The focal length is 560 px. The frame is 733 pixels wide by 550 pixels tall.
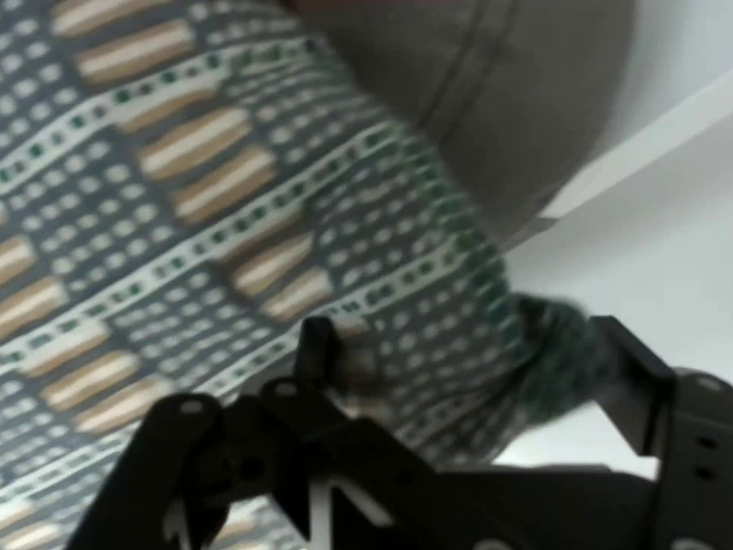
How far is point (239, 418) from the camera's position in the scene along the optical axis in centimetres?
11.5

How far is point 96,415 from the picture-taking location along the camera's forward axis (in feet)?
0.561

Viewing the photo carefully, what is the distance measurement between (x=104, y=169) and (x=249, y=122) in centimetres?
4.2

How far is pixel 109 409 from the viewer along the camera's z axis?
17.0cm

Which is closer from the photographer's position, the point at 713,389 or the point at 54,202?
the point at 713,389

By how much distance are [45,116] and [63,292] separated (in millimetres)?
49

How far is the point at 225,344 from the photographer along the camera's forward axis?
0.164m

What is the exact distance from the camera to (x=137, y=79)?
153 mm

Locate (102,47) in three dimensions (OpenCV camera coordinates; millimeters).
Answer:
(-72, -62, 152)

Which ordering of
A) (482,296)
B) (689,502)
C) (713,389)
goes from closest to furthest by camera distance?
(689,502) → (713,389) → (482,296)

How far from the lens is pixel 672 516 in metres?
0.075

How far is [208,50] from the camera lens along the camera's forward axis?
15.5cm

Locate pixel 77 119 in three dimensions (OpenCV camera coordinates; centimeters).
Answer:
(-7.9, -4.3, 15.3)

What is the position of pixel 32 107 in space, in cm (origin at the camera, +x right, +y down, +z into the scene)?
(-9.2, -4.6, 15.3)

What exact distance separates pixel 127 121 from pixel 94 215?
0.028 m

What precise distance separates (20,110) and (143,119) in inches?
1.35

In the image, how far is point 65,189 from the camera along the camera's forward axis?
0.156 meters

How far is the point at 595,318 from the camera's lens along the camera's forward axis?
157mm

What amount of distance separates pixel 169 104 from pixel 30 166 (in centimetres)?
4.3

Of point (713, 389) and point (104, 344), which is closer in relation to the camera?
point (713, 389)

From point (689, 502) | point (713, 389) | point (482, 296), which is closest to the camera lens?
point (689, 502)

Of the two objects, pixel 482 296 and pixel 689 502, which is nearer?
pixel 689 502

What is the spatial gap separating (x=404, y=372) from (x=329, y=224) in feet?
0.149
